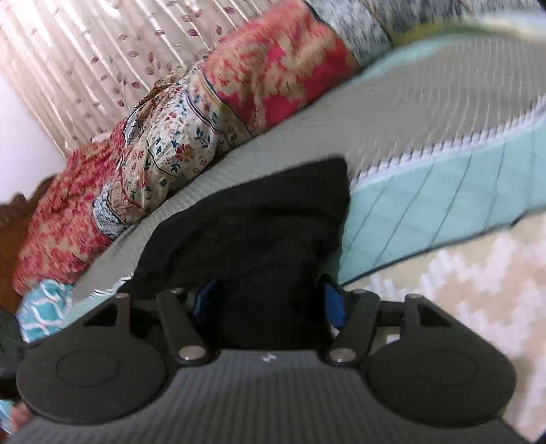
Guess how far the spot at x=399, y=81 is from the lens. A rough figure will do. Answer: Looks like 30cm.
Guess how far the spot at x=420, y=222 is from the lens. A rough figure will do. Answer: Looks like 15cm.
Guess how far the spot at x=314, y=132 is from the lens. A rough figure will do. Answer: Looks like 35cm.
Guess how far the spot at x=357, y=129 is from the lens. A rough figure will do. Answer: Looks like 28cm.
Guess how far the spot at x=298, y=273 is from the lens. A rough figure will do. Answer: Looks like 12cm.
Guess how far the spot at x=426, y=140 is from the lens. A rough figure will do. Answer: Looks like 20cm.
